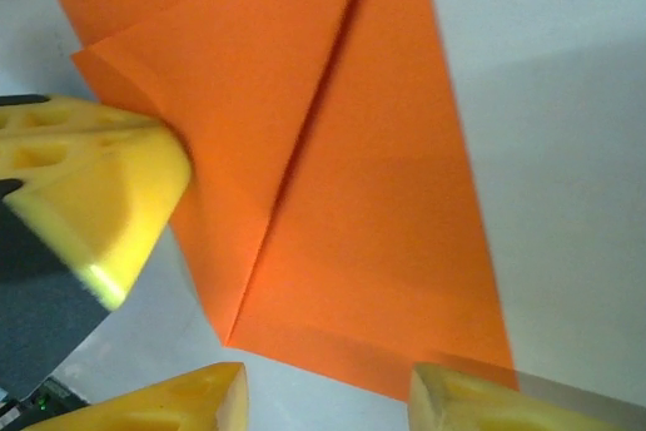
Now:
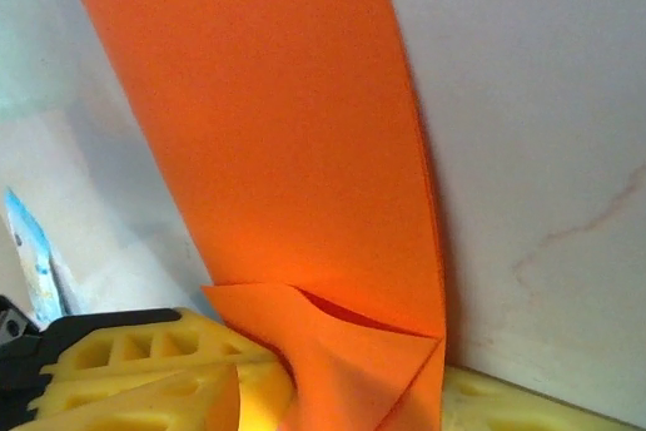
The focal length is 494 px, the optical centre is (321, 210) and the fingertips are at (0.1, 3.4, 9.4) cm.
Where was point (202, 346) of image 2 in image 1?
[73, 119]
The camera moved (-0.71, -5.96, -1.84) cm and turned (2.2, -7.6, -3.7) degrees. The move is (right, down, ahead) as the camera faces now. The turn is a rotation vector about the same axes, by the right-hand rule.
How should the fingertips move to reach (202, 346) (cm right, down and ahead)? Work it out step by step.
Same point in image 1: (73, 119)
Lens distortion: small
With the camera's turn undone = (73, 119) rotated by (-2.2, 7.6, 3.7) degrees = (157, 130)
Parallax in y = 130 - 346 = -216 px
Pixels from centre = 130 - 210 = -80 px
Depth = (focal length * move down - pixels from centre * move ahead) / parallax = (494 * (-5.96) - (-80) * (-1.84)) / (-216) = (-2944.24 - 147.2) / (-216) = -3091.44 / (-216) = 14.3 cm
Right of the camera = (x - centre x) * depth / focal length = (202 - 321) * 14.3 / 494 = -3.4 cm
Down from the camera = (y - centre y) * depth / focal length = (346 - 210) * 14.3 / 494 = 3.9 cm
From the fingertips = (right, down, depth) - fingertips = (-3.4, 3.9, 14.3) - (0.1, 3.4, 9.4) = (-3.5, 0.5, 4.9) cm
Is that point where the fingertips would close? no
